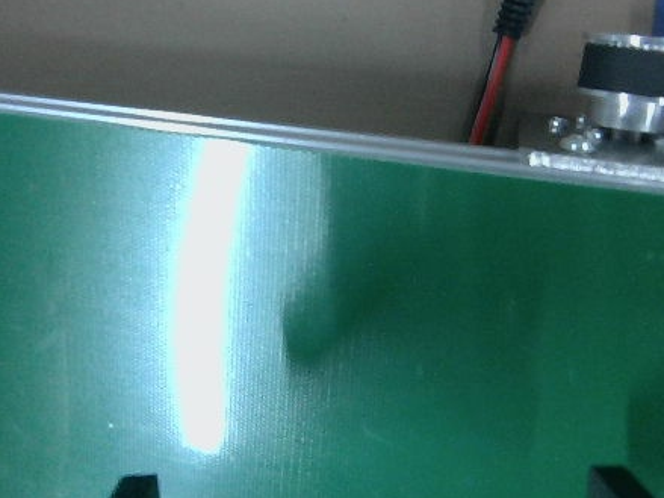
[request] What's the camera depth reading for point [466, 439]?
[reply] approximately 161 millimeters
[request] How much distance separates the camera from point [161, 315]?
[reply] approximately 172 millimeters
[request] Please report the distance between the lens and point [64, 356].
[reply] approximately 182 millimeters
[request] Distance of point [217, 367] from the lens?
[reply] approximately 172 millimeters
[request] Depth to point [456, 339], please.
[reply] approximately 156 millimeters
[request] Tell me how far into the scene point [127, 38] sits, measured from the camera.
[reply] approximately 227 millimeters
